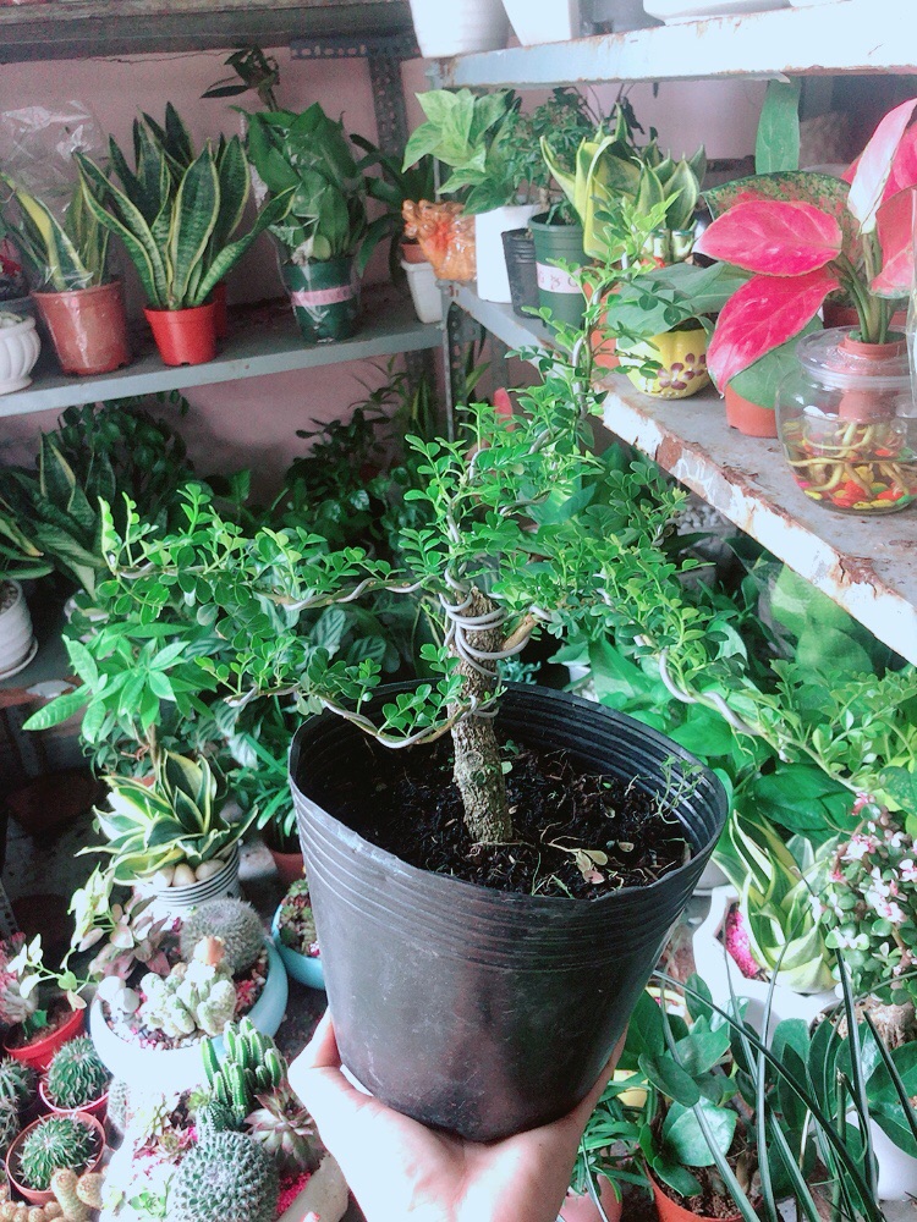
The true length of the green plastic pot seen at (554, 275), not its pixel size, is 0.4ft.
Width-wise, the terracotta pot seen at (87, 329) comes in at 0.4ft.
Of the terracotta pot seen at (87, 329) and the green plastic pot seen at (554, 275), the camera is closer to the green plastic pot.
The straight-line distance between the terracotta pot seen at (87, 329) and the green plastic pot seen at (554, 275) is 2.1ft.
